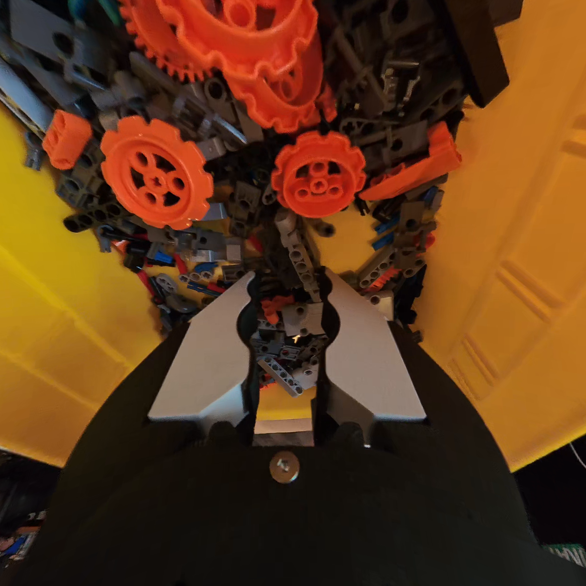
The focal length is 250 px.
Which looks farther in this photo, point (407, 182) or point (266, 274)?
point (266, 274)

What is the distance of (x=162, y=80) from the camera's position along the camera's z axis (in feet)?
0.259

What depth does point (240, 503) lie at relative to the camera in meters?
0.045

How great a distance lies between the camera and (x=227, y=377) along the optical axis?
0.073 meters

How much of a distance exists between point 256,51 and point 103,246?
12.0 cm

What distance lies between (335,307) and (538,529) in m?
0.357

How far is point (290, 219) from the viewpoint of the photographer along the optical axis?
0.113 meters

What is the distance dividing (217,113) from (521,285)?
12.7 centimetres

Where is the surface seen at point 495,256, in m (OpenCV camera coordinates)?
(0.083, -0.015, 0.102)

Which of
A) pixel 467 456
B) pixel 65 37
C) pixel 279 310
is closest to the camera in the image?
pixel 467 456

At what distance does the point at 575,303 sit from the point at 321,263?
11.0cm

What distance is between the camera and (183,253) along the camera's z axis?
139mm

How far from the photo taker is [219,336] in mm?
87

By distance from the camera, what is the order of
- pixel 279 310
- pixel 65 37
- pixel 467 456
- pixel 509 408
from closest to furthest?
pixel 467 456
pixel 65 37
pixel 509 408
pixel 279 310

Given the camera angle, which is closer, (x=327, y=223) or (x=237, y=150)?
(x=237, y=150)

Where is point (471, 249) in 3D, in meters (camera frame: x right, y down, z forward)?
(0.082, -0.020, 0.114)

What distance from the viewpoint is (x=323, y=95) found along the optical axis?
92 millimetres

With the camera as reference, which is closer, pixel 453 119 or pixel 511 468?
pixel 453 119

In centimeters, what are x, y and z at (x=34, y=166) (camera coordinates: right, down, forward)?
(-10.7, -5.2, 10.2)

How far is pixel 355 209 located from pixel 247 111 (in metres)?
0.070

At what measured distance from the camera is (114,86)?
83 mm

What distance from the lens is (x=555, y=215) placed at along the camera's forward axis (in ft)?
0.253

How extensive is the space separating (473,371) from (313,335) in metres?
0.096
